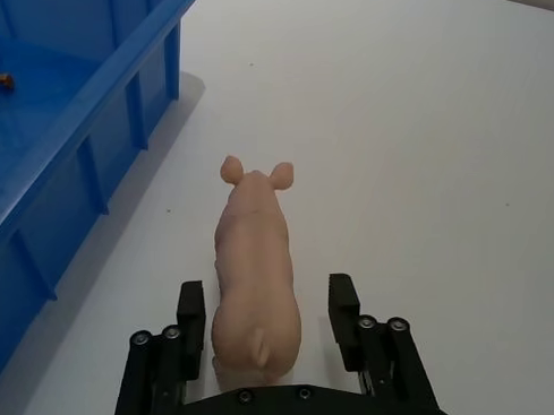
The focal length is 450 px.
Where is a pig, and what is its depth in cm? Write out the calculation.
Pixel: (254, 249)
Endpoints: (216, 272), (292, 274)
Apparent span = sqrt((292 - 216)^2 + (274 - 272)^2) = 76 px
Real span: about 2.8 cm
Depth = focal length * real span / apparent span = 450 * 2.8 / 76 = 16.6 cm
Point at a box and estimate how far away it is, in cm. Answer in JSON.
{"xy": [137, 78], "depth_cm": 20.3}
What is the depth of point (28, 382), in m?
0.163
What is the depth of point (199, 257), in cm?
20.9
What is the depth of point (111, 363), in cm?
17.2
